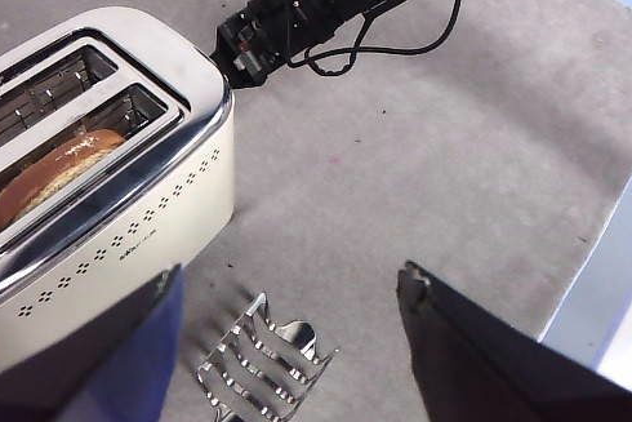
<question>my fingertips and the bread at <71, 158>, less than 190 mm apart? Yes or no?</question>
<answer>No</answer>
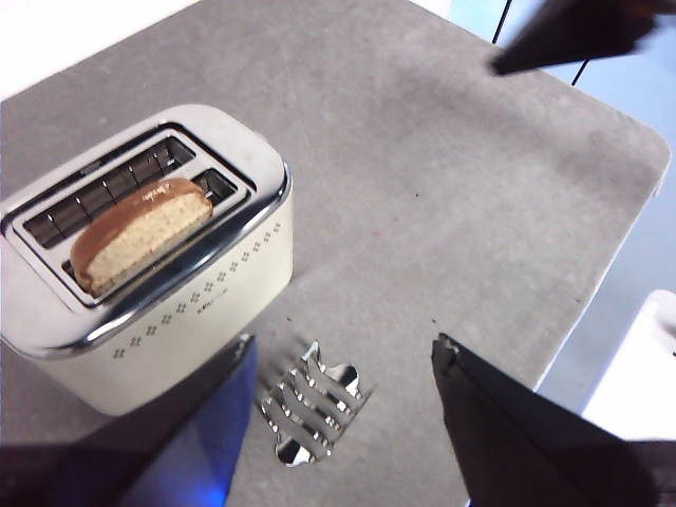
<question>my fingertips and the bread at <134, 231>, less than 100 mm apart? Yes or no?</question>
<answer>No</answer>
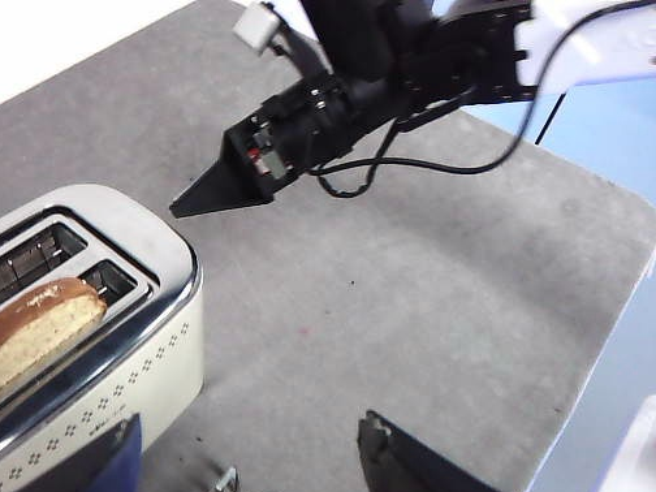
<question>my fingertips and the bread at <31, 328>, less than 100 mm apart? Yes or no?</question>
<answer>No</answer>
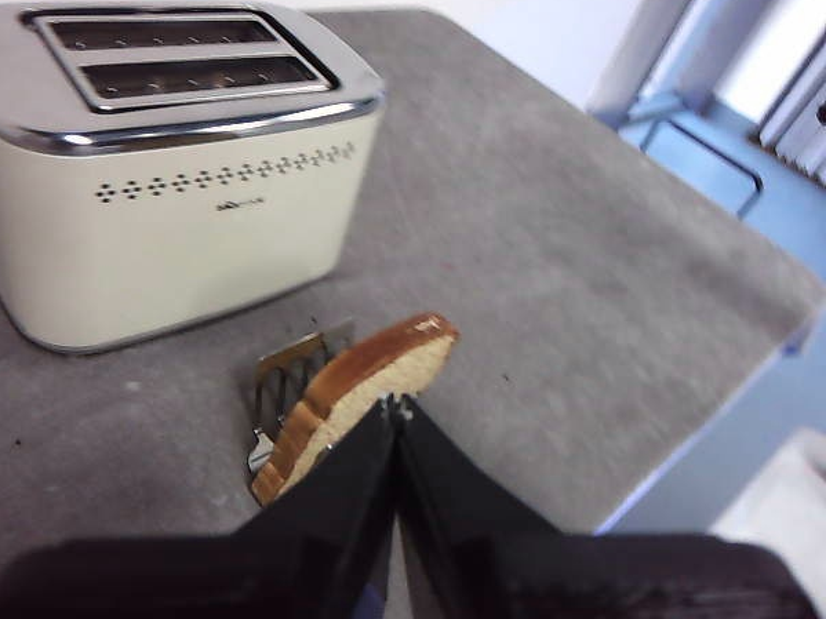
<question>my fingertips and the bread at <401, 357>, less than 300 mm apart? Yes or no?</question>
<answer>Yes</answer>
